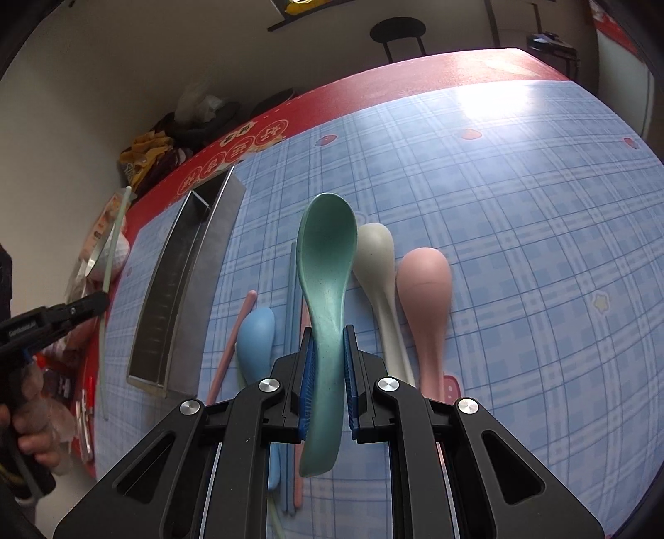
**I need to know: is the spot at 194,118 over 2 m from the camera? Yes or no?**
no

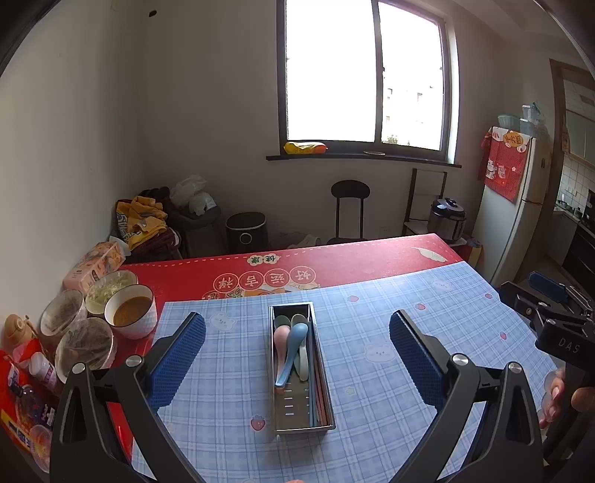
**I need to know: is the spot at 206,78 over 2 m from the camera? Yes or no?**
no

